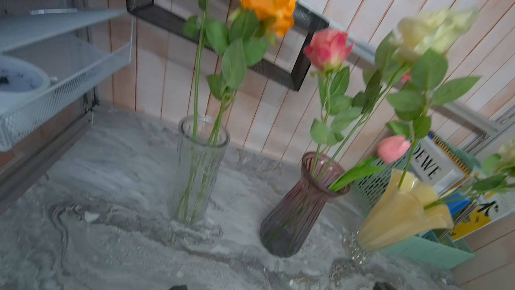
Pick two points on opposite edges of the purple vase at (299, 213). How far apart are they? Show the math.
Actual span ≈ 21.5 cm
Endpoints: (275, 254), (332, 162)
Span in pixels = √((332 - 275)² + (254 - 162)²) = 108 px
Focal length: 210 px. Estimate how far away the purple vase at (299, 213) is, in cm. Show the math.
Depth = focal length · actual span / span in pixels = 210 · 21.5 / 108 = 41.8 cm
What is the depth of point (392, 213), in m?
0.441
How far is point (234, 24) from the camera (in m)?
0.272
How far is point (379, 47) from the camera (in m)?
0.380
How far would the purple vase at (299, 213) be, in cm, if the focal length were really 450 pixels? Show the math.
Depth = focal length · actual span / span in pixels = 450 · 21.5 / 108 = 89.6 cm
